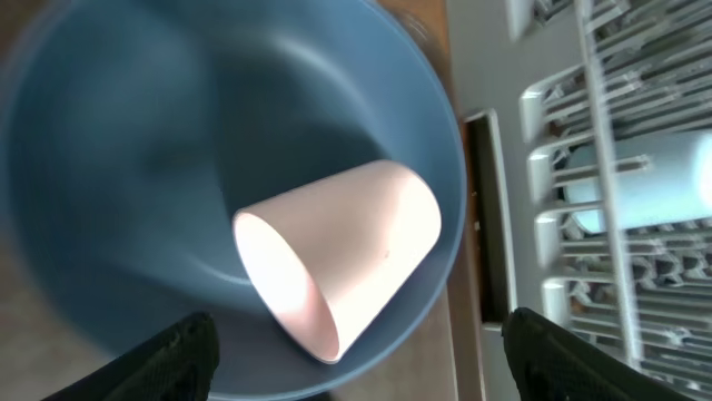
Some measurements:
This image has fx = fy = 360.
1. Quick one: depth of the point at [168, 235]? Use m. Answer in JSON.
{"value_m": 0.18}
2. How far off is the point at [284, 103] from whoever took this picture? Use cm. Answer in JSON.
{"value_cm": 21}
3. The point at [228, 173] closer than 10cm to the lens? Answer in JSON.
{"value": false}
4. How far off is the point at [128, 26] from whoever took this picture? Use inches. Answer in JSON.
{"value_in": 6}
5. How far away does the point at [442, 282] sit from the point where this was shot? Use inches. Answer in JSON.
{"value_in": 7}
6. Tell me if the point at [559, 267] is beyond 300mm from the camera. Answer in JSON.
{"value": false}
